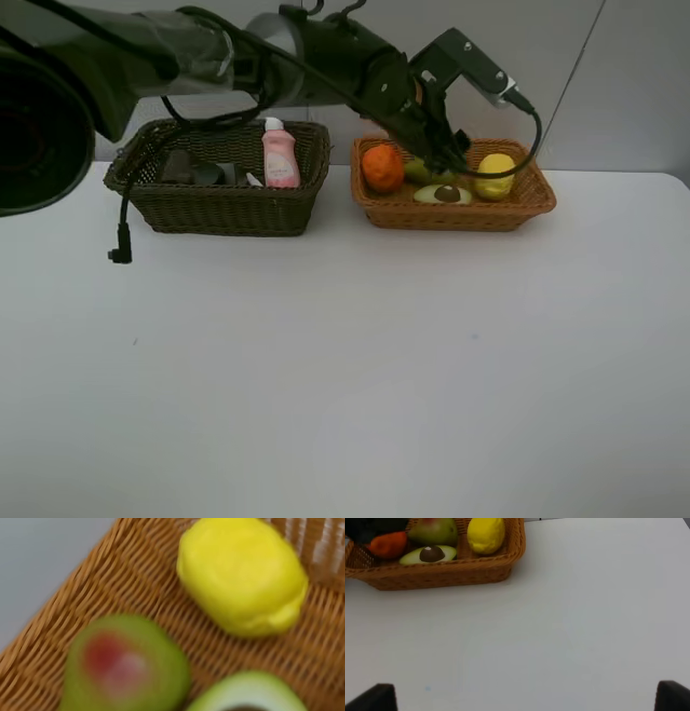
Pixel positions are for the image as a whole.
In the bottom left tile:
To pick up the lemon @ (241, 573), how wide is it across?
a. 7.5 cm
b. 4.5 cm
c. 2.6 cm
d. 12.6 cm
a.
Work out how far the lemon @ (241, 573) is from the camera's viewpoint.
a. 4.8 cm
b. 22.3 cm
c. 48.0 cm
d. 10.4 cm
b.
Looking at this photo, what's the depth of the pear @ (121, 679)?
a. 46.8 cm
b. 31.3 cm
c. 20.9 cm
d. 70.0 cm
c.
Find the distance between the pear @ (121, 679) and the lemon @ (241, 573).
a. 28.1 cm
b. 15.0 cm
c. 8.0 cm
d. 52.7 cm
c.
